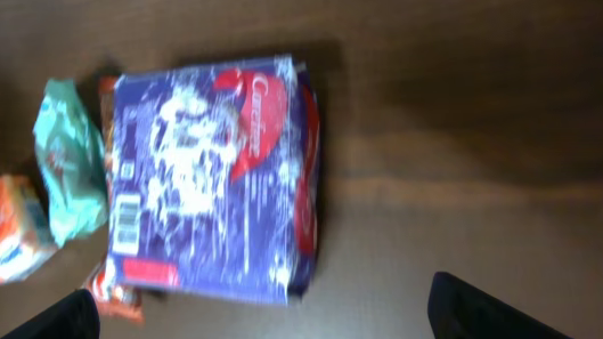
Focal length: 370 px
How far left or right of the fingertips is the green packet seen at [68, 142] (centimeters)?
13.4 cm to the left

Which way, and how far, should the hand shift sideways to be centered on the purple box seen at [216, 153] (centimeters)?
1.8 cm to the left

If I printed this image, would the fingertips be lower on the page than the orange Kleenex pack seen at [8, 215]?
yes

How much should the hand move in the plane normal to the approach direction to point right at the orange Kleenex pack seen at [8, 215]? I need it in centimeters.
19.1 cm to the left; 7.4 cm down

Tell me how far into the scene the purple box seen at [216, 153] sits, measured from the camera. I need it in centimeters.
roughly 18.4 cm

